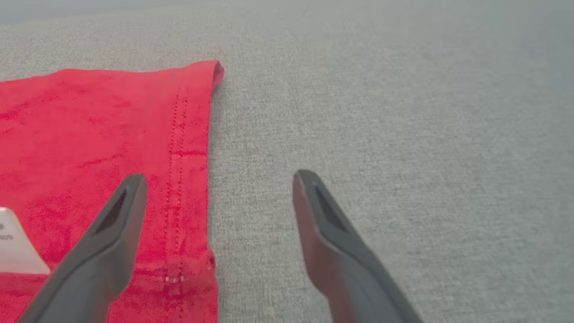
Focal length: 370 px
Input: Looking at this photo, is pixel (339,73) or pixel (62,275) farther from where the picture was taken?
1: pixel (339,73) 2: pixel (62,275)
Output: 1
Input: Depth to pixel (62,36), please.
1: 92.2 centimetres 2: 15.3 centimetres 3: 50.6 centimetres 4: 27.8 centimetres
Output: 4
Input: Tell me the distance between the camera and pixel (44,187).
1: 15.5 centimetres 2: 38.7 centimetres 3: 61.1 centimetres 4: 24.5 centimetres
Output: 1
Input: Of the two, pixel (502,4) and pixel (172,277), which one is farther back?
1: pixel (502,4) 2: pixel (172,277)
Output: 1
